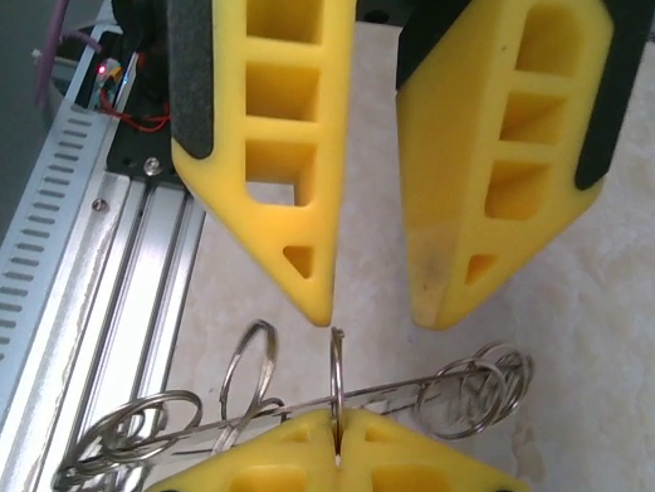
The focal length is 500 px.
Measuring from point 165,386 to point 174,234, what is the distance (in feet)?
0.369

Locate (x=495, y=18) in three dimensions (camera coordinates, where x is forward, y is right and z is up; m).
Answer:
(0.075, 0.026, 0.035)

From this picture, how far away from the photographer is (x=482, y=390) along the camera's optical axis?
389 mm

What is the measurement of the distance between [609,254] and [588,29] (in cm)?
46.1

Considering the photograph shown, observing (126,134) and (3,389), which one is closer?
(3,389)

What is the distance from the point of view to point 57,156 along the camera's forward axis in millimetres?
379

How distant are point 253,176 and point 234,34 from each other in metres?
0.029

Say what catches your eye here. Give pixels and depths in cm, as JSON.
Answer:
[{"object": "rail", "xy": [86, 320], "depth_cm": 34.0}]

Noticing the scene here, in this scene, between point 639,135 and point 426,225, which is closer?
point 426,225

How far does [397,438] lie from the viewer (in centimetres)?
7.7

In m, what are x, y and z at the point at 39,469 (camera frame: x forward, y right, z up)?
(0.301, -0.176, -0.137)

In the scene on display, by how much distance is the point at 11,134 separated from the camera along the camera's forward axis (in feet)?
1.236

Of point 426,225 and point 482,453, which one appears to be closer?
point 426,225

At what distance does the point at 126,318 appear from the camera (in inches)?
13.64

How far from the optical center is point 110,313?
345 millimetres

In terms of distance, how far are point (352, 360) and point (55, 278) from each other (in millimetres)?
219

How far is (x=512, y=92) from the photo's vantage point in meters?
0.078

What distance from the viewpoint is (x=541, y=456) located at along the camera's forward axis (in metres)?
0.379
